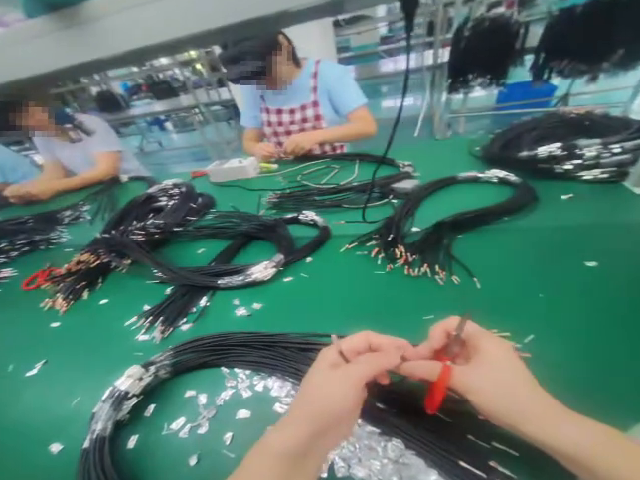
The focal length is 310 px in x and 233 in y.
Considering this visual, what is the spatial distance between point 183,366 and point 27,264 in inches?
27.53

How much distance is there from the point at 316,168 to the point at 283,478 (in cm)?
97.2

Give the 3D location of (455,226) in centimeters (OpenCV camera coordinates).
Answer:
(24.4, -3.1, 58.2)

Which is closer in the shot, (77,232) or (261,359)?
(261,359)

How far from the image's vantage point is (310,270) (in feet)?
1.797

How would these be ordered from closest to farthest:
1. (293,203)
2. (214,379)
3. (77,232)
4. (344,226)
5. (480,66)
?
1. (214,379)
2. (344,226)
3. (293,203)
4. (77,232)
5. (480,66)

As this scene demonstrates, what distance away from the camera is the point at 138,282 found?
0.609 m

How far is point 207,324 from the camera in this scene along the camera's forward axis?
467 millimetres

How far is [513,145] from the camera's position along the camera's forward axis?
0.814 metres

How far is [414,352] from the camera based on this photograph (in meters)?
0.247

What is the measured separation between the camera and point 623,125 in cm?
83.0

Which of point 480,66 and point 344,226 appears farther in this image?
point 480,66

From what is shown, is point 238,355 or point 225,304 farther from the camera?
point 225,304

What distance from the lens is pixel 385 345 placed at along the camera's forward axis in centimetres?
24.1

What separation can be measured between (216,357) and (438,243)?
1.401 ft

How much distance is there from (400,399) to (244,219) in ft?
1.956

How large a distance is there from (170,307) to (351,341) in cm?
39.7

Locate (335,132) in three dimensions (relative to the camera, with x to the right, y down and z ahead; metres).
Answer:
(0.044, -0.425, 0.999)

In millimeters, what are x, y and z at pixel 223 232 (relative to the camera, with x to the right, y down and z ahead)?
(-228, -23, 736)

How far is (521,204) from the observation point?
24.46 inches

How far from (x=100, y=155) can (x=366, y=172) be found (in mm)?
1222

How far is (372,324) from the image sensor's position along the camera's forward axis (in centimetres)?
43.3

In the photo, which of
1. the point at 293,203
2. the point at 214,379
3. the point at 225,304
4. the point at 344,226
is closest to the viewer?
the point at 214,379
